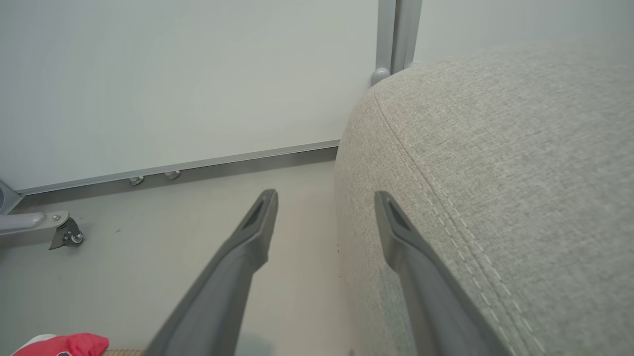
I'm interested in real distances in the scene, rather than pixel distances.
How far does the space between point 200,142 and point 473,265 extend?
2.024 feet

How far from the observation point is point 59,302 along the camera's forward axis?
1.557 feet

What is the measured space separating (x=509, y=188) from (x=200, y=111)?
576 mm

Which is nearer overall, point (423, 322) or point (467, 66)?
point (423, 322)

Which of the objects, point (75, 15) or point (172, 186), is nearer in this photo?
point (75, 15)

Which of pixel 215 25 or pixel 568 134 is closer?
pixel 568 134

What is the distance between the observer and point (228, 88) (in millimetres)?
502

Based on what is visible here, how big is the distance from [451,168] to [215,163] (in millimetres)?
611

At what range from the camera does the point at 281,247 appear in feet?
1.72

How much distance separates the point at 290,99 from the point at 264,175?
0.793ft

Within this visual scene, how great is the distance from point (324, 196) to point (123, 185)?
2.049ft

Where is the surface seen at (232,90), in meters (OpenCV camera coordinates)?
(-0.182, -0.225, 0.506)

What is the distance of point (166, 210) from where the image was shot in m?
0.64

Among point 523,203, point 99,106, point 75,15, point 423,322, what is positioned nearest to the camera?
point 423,322

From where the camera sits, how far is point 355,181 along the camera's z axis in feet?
0.69

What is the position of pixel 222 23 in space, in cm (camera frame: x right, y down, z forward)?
(-17.2, -31.0, 42.2)

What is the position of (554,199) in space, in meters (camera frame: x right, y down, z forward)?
(0.103, 0.001, 0.101)

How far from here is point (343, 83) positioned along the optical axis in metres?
0.52

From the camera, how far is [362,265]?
18.2cm

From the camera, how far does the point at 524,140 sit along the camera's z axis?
12.6cm

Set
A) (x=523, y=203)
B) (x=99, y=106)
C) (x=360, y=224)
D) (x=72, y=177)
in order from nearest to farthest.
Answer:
1. (x=523, y=203)
2. (x=360, y=224)
3. (x=99, y=106)
4. (x=72, y=177)

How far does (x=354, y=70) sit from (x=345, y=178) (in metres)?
0.36

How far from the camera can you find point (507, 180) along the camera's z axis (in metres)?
0.12
